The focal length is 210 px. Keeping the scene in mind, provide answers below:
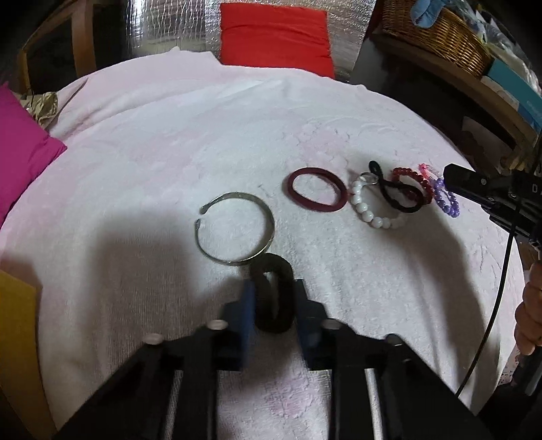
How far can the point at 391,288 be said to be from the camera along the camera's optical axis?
13.5 cm

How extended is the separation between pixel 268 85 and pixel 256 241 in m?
0.363

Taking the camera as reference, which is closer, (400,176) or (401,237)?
(401,237)

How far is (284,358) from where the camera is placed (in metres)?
0.106

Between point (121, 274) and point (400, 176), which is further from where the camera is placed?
point (400, 176)

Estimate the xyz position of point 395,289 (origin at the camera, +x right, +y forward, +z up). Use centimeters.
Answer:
(9.6, 13.5, -4.4)

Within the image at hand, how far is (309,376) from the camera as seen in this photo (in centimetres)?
10.1

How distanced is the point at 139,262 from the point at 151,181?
82 millimetres

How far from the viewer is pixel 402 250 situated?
6.14 inches

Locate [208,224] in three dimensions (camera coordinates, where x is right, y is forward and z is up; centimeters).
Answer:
(-4.7, 15.1, 0.6)

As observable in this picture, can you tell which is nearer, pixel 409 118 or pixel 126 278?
pixel 126 278

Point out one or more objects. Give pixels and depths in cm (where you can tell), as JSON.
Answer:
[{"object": "maroon ring band", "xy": [316, 194]}, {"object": "thin black hair tie", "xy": [396, 193]}, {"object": "thick black hair band", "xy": [274, 271]}, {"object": "silver open bangle", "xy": [235, 232]}, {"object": "pink-white towel", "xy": [169, 142], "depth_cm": 20.2}, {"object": "white bead bracelet", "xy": [367, 212]}]

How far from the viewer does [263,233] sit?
15.3 centimetres

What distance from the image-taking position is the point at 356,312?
12.5cm

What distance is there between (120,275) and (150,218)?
0.052m

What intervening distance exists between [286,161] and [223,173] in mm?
64

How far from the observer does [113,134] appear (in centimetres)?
21.9

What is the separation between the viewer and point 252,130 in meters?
0.224
